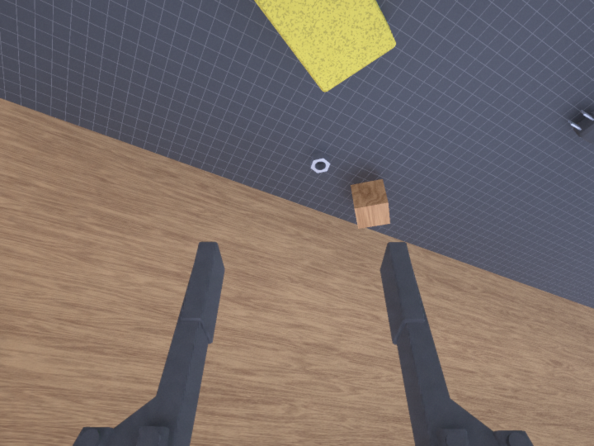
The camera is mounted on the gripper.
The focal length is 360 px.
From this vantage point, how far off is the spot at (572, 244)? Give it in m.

approx. 0.542 meters

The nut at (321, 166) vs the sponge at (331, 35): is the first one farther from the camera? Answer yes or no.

yes

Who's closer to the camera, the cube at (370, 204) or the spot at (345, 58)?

the spot at (345, 58)

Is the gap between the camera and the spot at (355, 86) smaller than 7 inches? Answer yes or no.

no

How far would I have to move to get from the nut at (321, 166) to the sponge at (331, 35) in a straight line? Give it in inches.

approx. 6.3 inches

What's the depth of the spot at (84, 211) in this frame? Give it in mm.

approx. 632 millimeters

